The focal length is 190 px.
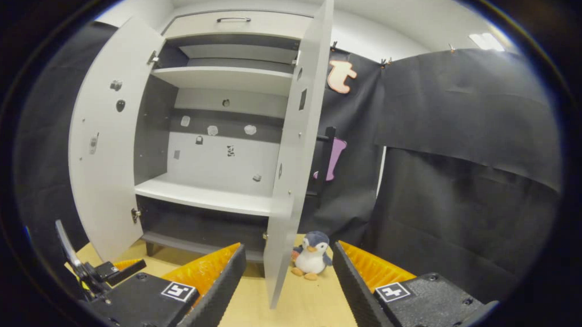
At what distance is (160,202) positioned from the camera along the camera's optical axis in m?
0.651

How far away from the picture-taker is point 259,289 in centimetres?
48.8

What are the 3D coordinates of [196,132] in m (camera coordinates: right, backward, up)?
(-0.394, -0.683, 0.152)

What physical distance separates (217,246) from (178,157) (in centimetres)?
45.3

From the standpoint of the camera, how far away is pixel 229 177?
73.2 cm

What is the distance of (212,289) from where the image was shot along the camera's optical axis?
0.229 ft

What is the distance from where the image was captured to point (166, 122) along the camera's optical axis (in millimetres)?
615

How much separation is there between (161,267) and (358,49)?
1.822m

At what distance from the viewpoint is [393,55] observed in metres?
1.064

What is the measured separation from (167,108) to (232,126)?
301mm

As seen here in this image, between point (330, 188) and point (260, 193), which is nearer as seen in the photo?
point (260, 193)

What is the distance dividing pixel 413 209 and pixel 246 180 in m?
0.850

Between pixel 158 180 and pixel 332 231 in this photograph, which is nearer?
pixel 158 180

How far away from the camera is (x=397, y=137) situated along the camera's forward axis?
36.44 inches

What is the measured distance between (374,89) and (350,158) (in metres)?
0.570

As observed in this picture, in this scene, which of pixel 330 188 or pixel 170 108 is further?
pixel 330 188

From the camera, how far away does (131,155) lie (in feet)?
1.335

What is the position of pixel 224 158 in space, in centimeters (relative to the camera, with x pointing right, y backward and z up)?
(-27.4, -71.8, 2.7)

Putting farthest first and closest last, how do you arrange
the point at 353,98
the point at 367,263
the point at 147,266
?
the point at 353,98 > the point at 147,266 > the point at 367,263

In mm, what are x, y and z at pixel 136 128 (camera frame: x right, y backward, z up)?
(-488, -415, 137)

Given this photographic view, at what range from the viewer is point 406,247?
73.8 centimetres

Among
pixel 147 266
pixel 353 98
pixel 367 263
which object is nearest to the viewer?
pixel 367 263

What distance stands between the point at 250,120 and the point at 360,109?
0.708 meters
